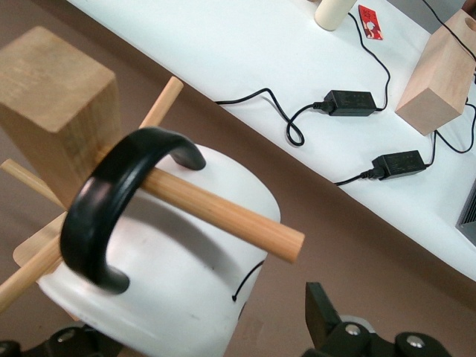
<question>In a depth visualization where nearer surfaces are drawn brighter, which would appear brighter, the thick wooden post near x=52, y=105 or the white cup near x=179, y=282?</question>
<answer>the thick wooden post</answer>
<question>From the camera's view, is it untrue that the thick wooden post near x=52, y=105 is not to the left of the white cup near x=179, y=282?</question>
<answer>yes</answer>
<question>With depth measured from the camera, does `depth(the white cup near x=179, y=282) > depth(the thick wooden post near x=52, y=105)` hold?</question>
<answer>yes</answer>
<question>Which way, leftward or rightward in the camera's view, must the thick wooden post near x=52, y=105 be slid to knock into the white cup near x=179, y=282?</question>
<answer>rightward</answer>
